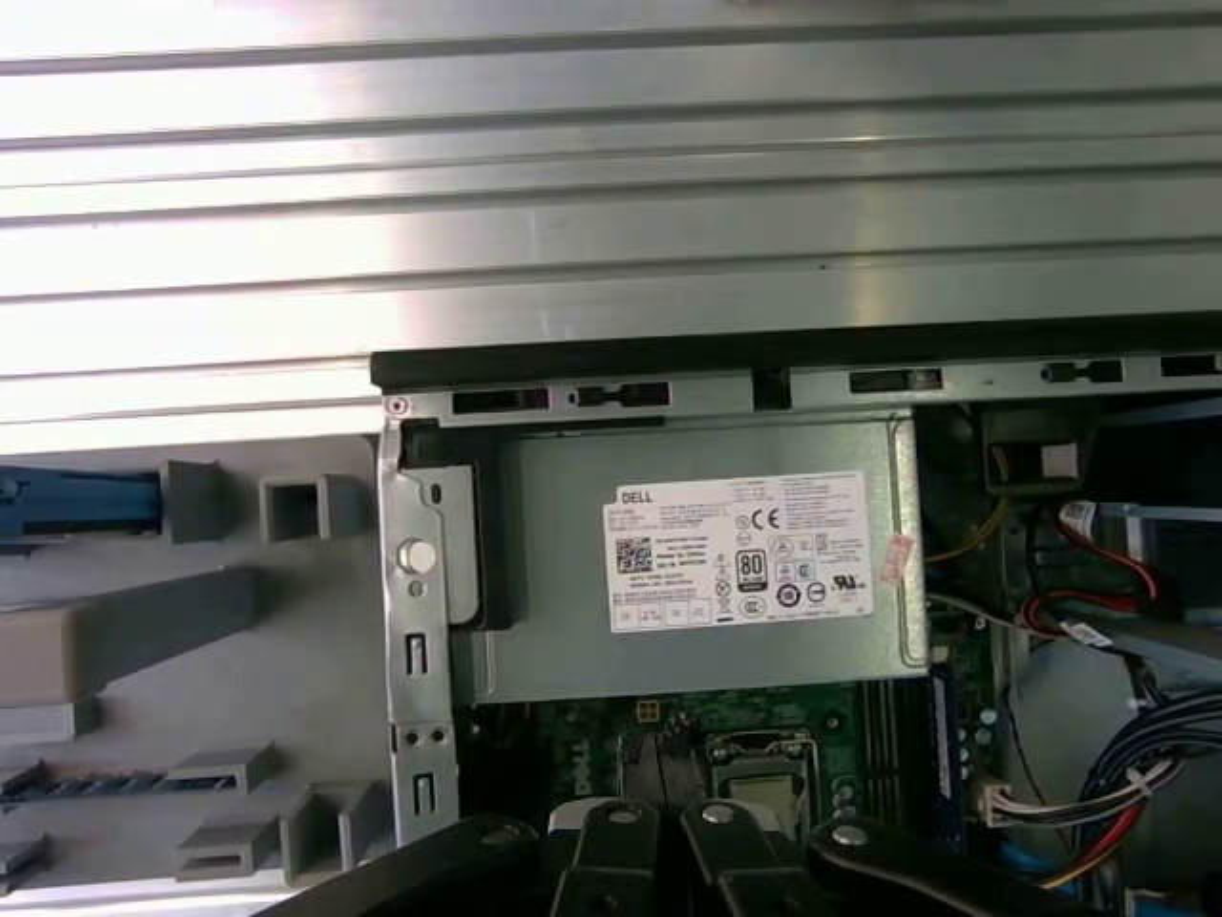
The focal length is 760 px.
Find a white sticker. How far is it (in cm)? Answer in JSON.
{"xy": [739, 549], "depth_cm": 22.0}
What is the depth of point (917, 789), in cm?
35.1
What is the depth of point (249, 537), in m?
0.368
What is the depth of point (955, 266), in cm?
38.5
